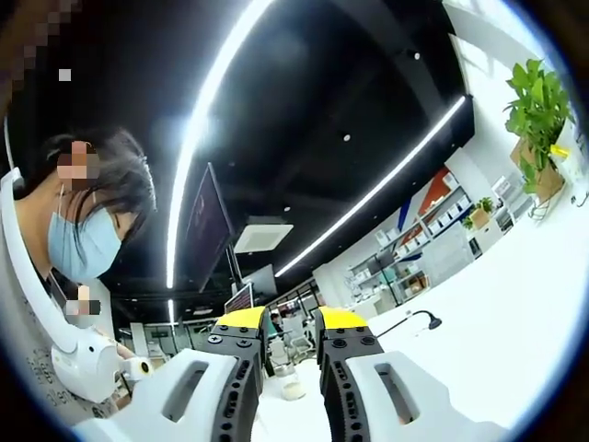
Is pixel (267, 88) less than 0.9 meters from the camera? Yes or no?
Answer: No.
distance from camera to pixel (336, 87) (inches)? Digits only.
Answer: 69.1
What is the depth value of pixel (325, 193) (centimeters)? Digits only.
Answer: 328.2
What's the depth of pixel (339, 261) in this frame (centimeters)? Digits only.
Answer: 519.1
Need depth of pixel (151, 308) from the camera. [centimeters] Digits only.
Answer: 418.4
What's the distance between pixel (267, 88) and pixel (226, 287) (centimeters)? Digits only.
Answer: 468.1
